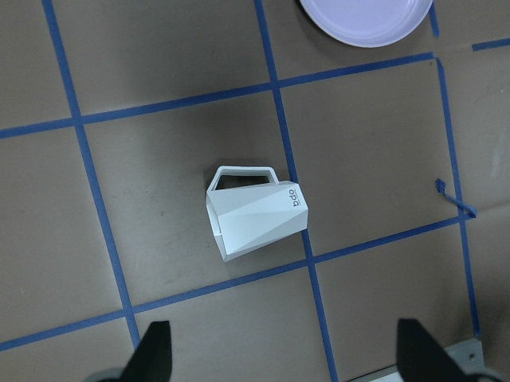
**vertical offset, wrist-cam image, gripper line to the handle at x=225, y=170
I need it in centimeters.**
Shift 5.3 cm up to line up.

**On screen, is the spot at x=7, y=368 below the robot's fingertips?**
Yes.

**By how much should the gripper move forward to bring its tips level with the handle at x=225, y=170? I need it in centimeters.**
The handle at x=225, y=170 is 29.7 cm ahead.

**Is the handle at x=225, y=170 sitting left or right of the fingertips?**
The handle at x=225, y=170? left.

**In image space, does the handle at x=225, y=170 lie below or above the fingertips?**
In the photo, the handle at x=225, y=170 is above the fingertips.

